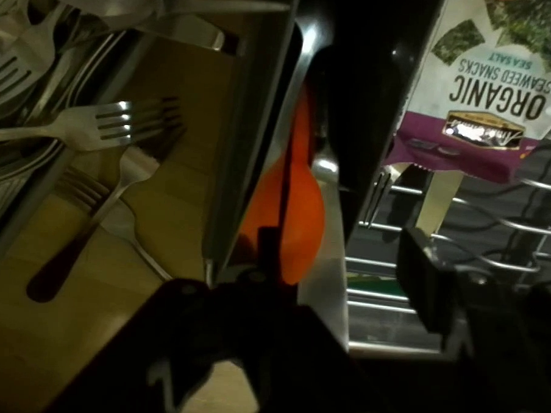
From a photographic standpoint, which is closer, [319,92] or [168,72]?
[319,92]

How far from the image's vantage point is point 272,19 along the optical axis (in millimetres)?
160

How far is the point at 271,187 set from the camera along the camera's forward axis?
0.18 m

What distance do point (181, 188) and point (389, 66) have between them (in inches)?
7.90

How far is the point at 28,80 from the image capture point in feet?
0.87

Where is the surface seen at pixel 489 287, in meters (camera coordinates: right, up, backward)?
(0.058, -0.022, -0.124)

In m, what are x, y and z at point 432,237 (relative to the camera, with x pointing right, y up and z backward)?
(0.114, -0.022, -0.330)

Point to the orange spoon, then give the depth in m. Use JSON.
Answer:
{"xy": [309, 226], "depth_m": 0.165}

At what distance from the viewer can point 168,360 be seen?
0.09 meters

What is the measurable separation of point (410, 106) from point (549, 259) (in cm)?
23.9

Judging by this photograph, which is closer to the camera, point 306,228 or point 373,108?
point 306,228

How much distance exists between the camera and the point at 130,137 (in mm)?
275

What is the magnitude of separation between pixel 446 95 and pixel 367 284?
6.13 inches

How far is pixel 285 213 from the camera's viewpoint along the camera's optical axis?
16.7cm

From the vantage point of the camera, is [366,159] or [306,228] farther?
[366,159]

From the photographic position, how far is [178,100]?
0.29 metres

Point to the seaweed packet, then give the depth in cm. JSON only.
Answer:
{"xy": [503, 102], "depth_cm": 25.0}

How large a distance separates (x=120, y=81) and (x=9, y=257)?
18.3cm

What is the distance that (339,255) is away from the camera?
17.4 centimetres
